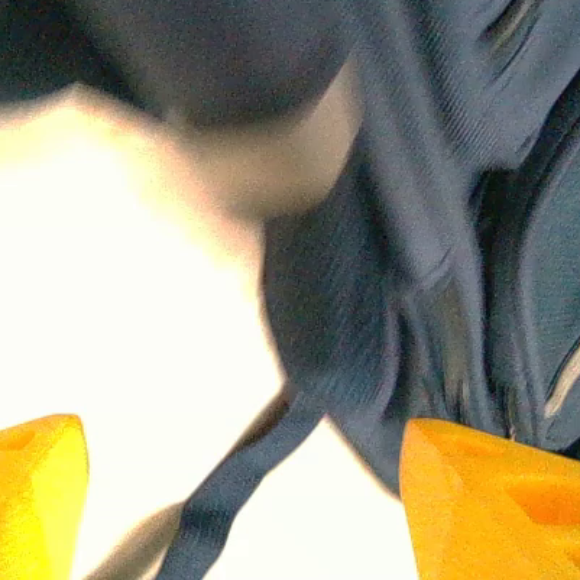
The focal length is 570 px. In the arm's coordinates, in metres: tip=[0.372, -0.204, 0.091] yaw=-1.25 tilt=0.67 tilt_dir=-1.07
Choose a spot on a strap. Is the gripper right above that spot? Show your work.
Strap: at (235, 493)
Going straight down, the gripper lands at: (68, 290)
Gap right in the image: about 0.053 m
Gap up in the image: about -0.098 m
Image right, in the arm's axes = (cos(yaw), sin(yaw)) = (cos(-1.25), sin(-1.25)) = (0.315, -0.949)
Image up, in the arm's axes = (-sin(yaw), cos(yaw)) = (0.949, 0.315)
Move = gap right * image right + gap up * image up = 0.053 * (0.315, -0.949) + (-0.098) * (0.949, 0.315) = (-0.076, -0.081) m
New position = tip + move = (0.372, -0.204) + (-0.076, -0.081) = (0.296, -0.285) m
Distance to move = sqrt((-0.076)^2 + (-0.081)^2) = 0.111 m
Lined up (within 0.02 m)? 0.111 >= 0.02, so no
